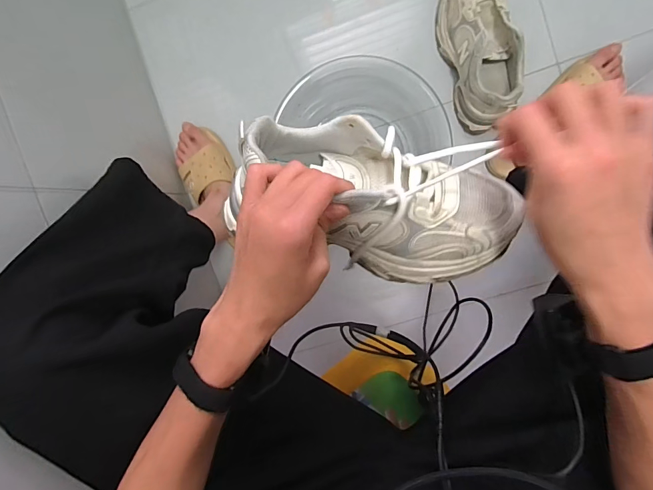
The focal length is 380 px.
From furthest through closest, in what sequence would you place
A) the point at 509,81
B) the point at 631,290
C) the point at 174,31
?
the point at 174,31 → the point at 509,81 → the point at 631,290

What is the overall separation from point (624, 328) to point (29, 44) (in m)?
0.80

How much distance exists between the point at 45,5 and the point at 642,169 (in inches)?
31.74

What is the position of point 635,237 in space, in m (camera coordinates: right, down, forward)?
(0.207, -0.005, 0.256)

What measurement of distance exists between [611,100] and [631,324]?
151 millimetres

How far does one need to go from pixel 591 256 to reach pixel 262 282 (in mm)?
230

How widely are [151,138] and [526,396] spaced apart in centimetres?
79.0

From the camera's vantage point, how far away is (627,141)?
0.826 feet

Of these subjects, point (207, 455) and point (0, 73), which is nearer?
point (207, 455)

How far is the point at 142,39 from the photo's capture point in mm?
806

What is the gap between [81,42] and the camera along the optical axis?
2.157 ft

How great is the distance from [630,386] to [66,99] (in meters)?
0.81

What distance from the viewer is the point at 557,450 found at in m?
0.36

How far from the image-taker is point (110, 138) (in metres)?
0.69

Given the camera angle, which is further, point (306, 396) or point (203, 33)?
point (203, 33)

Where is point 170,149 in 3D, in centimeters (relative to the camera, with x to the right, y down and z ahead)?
(-33.9, -20.8, 82.7)

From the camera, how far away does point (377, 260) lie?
37.5 centimetres

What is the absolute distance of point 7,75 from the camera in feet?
1.72

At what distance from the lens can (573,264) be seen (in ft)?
0.89

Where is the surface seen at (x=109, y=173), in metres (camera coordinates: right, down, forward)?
(-0.297, -0.097, 0.521)

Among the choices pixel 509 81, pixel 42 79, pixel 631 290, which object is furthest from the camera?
pixel 509 81

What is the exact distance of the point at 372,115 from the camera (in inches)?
30.13
